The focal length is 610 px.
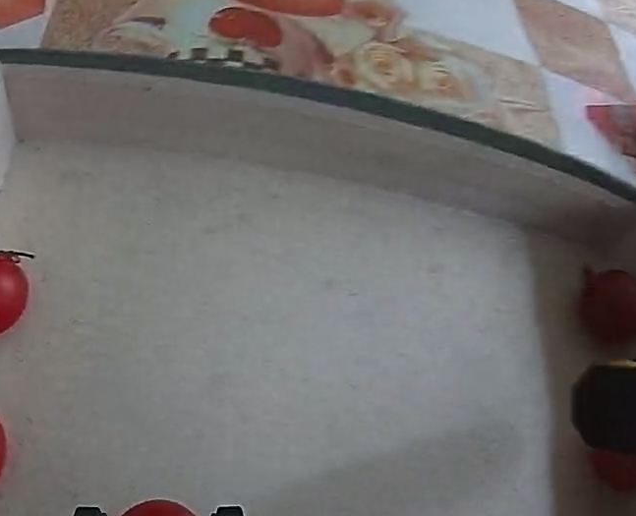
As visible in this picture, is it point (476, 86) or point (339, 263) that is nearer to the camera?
point (339, 263)

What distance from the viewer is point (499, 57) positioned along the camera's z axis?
24.6 centimetres

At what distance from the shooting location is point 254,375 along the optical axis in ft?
0.489

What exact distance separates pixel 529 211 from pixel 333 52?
8.9cm

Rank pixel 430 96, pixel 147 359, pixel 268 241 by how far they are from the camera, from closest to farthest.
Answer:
pixel 147 359 < pixel 268 241 < pixel 430 96

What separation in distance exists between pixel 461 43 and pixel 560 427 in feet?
0.511

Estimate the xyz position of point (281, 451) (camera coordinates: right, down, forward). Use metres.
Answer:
(-0.008, 0.047, 0.142)

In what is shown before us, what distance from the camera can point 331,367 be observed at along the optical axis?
6.14 inches

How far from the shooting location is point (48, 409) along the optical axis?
0.131 metres

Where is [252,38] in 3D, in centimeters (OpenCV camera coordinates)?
(-2.0, -8.0, 21.1)

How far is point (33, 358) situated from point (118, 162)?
0.063 m

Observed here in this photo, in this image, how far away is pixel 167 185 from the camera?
16.9cm

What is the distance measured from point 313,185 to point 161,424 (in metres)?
0.084

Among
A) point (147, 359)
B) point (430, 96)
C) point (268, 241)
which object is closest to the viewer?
point (147, 359)

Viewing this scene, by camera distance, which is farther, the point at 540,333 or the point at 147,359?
the point at 540,333

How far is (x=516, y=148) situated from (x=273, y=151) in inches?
2.85

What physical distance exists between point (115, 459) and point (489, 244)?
0.130 m

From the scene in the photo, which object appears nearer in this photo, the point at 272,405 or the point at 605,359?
the point at 272,405

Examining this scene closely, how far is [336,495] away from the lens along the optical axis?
140 mm

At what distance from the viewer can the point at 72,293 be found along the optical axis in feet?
0.481

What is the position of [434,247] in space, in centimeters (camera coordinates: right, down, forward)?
(3.6, -0.4, 18.4)

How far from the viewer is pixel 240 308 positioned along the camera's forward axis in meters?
0.157

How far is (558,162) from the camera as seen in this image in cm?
17.7
